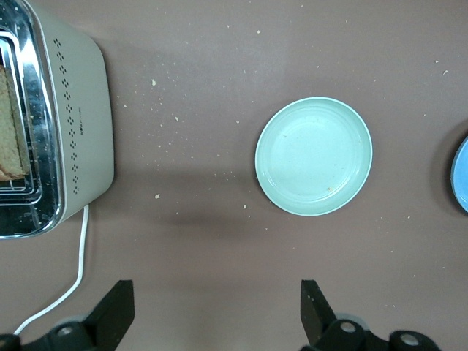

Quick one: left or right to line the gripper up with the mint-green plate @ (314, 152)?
right

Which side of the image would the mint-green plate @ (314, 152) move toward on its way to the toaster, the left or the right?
left

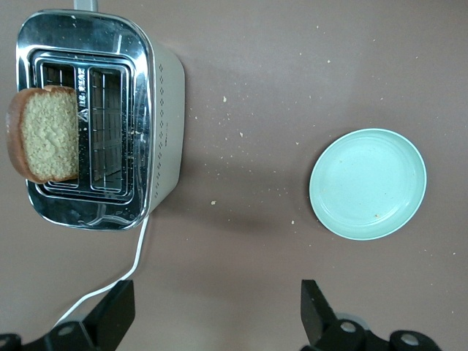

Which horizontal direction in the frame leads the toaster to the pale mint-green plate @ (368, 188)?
right

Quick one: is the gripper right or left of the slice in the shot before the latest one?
right

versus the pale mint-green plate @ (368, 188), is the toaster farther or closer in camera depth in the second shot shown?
closer

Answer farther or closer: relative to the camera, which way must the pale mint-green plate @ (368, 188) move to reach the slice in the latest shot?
closer

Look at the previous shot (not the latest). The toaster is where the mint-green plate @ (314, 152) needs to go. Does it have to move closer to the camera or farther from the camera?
closer

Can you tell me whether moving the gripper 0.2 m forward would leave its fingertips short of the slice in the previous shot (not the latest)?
no

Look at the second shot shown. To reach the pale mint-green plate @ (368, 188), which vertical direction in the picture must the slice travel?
down

